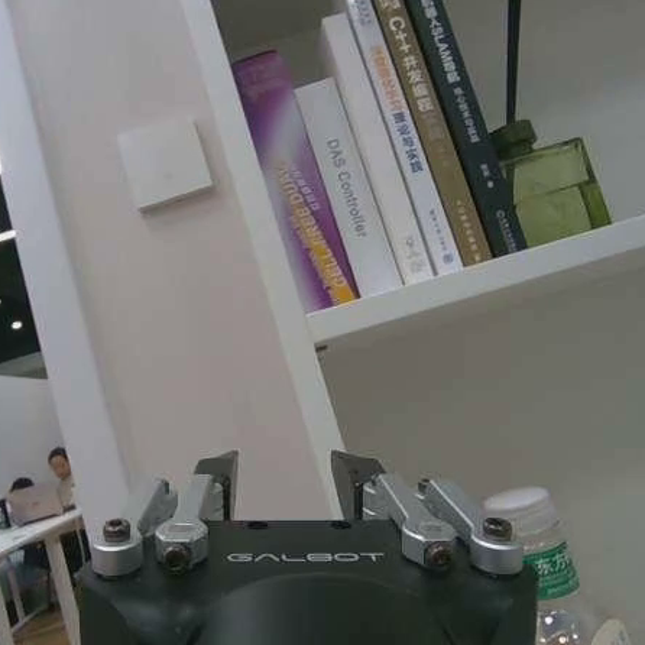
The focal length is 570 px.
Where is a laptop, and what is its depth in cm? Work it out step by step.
Pixel: (39, 502)
Opposite edges: (9, 510), (59, 496)
Size in the image = sqrt((59 - 9)^2 + (510 - 496)^2) = 52 px
Actual size ≈ 35.9 cm
Distance = focal length * actual size / size in the image = 570 * 35.9 / 52 = 393.5 cm
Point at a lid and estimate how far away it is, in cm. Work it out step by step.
Pixel: (527, 506)
Opposite edges: (512, 489), (530, 535)
Size in the image = sqrt((530 - 512)^2 + (535 - 489)^2) = 49 px
Actual size ≈ 2.9 cm
Distance = focal length * actual size / size in the image = 570 * 2.9 / 49 = 33.7 cm
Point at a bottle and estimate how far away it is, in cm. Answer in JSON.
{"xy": [582, 644], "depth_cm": 31.4}
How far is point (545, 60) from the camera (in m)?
0.585
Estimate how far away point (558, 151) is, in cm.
44.3
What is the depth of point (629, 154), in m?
0.570
